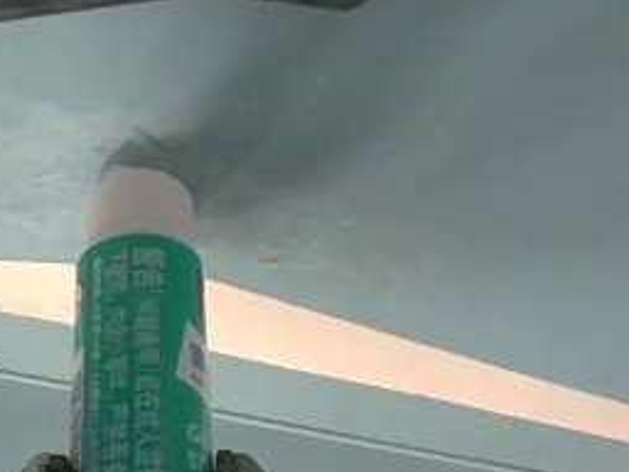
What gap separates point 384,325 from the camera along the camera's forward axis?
0.183 metres

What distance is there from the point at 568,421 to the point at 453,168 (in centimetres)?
5.2

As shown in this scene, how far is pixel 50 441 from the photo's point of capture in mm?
201

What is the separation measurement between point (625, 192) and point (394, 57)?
1.60 inches

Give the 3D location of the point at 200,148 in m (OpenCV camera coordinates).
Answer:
(-0.019, -0.014, 0.171)

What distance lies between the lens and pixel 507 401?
188 mm

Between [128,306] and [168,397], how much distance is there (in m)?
0.015

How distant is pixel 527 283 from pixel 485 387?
21 mm

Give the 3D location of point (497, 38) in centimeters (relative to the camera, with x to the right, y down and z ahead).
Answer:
(2.5, -2.8, 16.1)

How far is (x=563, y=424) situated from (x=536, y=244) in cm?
3.5

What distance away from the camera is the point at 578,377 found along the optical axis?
185 mm

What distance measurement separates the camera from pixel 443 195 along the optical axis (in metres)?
0.172

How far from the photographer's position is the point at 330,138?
16.9cm

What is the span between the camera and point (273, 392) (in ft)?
0.627

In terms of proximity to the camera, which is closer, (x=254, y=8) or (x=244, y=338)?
(x=254, y=8)

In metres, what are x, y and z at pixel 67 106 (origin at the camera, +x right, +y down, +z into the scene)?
(-0.040, -0.021, 0.169)

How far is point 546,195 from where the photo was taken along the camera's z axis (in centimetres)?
17.1

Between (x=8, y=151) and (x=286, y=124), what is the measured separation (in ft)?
0.152

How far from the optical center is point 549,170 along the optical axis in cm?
16.9
